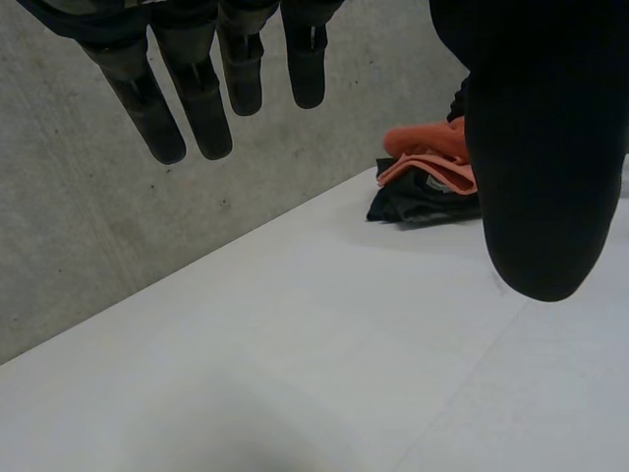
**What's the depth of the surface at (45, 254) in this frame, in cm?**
56.6 cm.

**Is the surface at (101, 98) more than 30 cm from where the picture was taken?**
Yes.

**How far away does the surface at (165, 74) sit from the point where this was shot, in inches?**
25.2 in.

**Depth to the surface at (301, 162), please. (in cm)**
84.9 cm.

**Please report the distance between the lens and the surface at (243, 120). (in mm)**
745 mm.

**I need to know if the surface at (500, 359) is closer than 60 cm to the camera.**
Yes.

